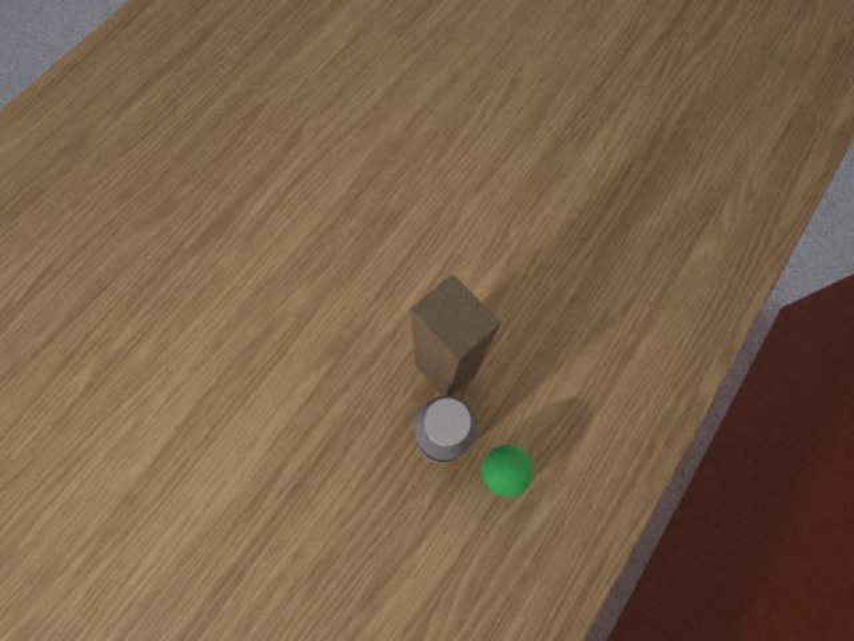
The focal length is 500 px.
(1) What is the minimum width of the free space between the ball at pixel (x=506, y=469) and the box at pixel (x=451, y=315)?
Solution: 2.3in
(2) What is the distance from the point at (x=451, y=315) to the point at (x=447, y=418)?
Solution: 2.7in
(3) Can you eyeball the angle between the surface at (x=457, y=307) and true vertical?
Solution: 90 deg
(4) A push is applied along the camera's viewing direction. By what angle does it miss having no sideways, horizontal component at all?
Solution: 17 deg
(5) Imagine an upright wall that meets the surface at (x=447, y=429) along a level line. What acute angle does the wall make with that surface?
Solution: 90 deg
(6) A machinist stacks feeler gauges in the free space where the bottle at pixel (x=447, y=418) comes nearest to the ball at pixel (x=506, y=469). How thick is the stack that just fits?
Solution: 0.7in
